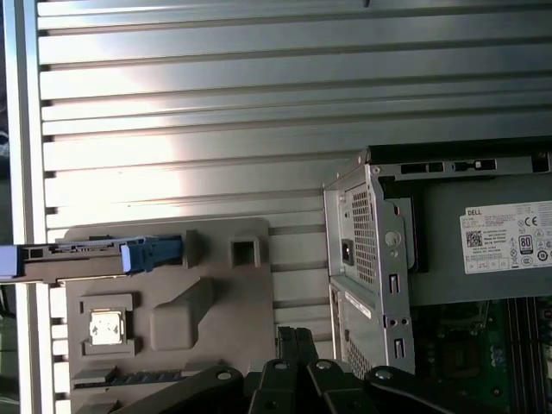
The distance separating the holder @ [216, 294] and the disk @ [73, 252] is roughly 17.4 centimetres.
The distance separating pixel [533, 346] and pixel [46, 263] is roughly 45.1 centimetres.
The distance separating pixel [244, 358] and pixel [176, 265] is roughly 12.7 centimetres.
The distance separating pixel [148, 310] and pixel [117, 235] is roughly 8.7 centimetres.
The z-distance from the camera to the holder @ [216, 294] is 36.4 centimetres.
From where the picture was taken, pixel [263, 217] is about 37.2 centimetres away.
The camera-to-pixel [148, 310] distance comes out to 36.0 centimetres.
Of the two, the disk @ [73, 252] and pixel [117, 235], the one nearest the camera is the disk @ [73, 252].
